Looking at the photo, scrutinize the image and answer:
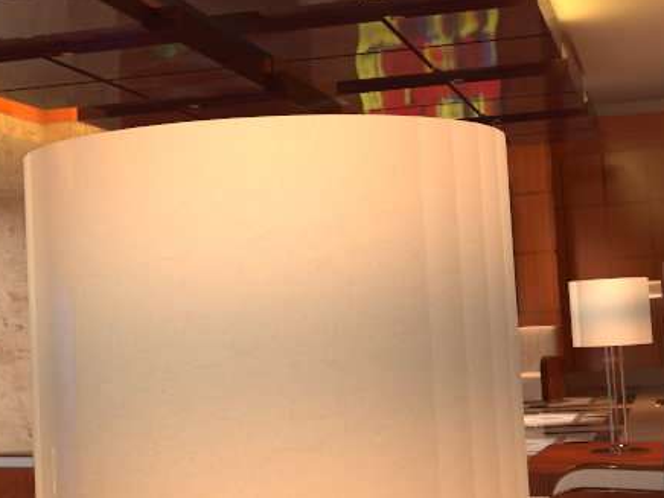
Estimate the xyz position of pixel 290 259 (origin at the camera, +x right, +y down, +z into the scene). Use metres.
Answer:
(-0.02, 0.01, 0.78)

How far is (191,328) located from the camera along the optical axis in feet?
2.56

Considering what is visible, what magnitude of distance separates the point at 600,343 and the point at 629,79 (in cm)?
1296

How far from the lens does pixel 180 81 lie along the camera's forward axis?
453 inches

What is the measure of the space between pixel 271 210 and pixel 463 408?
170 mm

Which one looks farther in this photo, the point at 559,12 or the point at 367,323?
the point at 559,12

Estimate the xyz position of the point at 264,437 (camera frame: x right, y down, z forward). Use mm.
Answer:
(-39, 108, 774)

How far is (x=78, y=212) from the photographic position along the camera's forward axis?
82cm

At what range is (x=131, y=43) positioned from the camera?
33.0 feet

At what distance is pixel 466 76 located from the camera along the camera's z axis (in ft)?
40.6

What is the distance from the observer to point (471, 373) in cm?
83

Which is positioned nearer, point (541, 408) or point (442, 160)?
point (442, 160)

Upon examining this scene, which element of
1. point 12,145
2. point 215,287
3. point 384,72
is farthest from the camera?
point 12,145

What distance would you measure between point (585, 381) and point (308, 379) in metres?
19.6

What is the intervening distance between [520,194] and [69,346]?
57.4 feet

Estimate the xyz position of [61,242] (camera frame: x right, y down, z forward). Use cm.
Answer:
(-17, 0, 84)

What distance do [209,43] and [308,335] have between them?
10047 mm

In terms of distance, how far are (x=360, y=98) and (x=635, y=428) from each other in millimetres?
4082

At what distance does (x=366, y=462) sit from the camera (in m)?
0.78

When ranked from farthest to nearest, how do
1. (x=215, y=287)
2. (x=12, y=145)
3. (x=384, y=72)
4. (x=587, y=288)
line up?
(x=12, y=145)
(x=384, y=72)
(x=587, y=288)
(x=215, y=287)

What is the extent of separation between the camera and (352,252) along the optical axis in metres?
0.79

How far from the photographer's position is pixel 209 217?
0.78m

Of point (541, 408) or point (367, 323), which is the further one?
point (541, 408)
